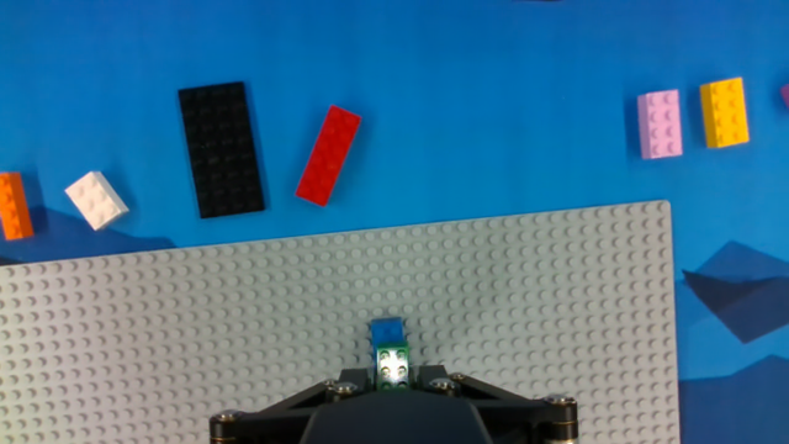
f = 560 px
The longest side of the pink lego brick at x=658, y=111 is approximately 3.2 centimeters.
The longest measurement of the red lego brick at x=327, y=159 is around 4.7 centimeters.
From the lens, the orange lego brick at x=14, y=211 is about 26.7 centimeters away.
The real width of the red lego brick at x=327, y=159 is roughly 1.6 centimeters.
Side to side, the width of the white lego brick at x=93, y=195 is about 1.9 centimeters.
